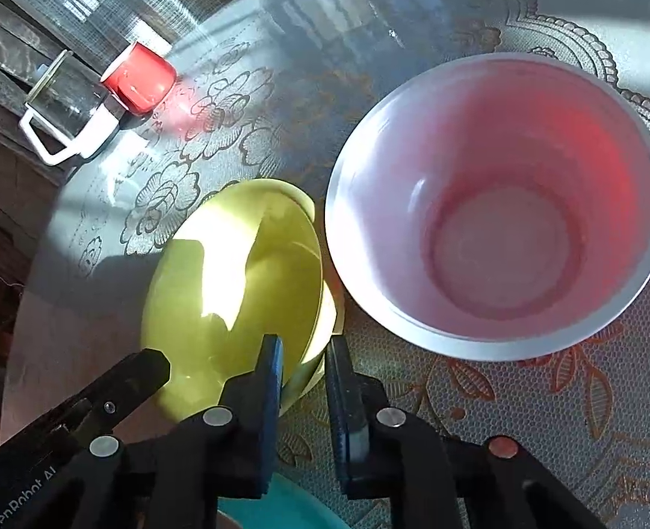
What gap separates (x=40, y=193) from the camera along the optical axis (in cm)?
119.7

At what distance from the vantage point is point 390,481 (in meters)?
0.067

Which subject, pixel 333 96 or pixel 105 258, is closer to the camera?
pixel 333 96

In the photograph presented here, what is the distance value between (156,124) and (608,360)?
1.614ft

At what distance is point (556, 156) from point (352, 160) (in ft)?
0.267

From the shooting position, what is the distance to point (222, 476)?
2.54 inches

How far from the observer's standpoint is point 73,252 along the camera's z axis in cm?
39.3

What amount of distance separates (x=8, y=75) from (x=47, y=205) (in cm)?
77.6

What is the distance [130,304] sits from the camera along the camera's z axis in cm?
26.9

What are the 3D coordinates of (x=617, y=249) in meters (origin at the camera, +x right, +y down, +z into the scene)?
(0.097, -0.003, 0.094)

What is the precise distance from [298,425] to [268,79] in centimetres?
28.8

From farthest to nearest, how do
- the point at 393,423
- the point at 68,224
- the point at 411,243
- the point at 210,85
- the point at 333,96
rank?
the point at 68,224
the point at 210,85
the point at 333,96
the point at 411,243
the point at 393,423

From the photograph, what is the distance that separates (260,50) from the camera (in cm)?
35.0

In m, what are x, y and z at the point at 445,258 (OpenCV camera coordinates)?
(0.053, -0.002, 0.156)

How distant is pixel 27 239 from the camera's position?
1.378 m

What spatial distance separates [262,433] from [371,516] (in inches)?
3.38

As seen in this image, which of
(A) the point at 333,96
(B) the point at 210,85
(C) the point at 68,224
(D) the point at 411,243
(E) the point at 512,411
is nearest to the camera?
(E) the point at 512,411

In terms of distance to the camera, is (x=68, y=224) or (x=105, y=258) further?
(x=68, y=224)

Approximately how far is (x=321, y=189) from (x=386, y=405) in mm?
148

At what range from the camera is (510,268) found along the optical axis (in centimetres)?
13.9

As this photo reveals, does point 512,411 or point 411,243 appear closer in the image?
point 512,411

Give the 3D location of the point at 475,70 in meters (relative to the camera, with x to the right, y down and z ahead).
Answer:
(0.061, -0.075, 0.123)

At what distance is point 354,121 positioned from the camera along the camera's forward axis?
0.732ft
